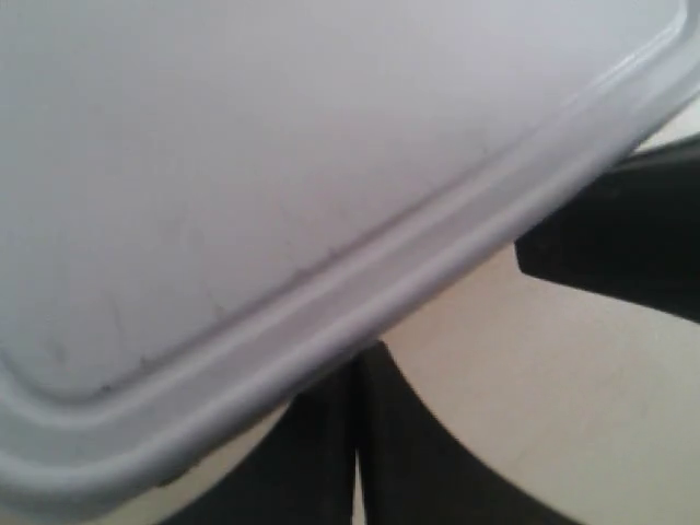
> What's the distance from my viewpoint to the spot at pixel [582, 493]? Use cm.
17.2 cm
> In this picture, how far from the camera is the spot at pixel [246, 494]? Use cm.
6.4 cm
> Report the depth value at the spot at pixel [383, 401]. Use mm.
89 mm
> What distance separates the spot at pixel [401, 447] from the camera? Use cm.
7.5 cm
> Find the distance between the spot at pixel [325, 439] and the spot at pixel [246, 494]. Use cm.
1.7 cm
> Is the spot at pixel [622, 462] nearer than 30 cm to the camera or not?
Yes
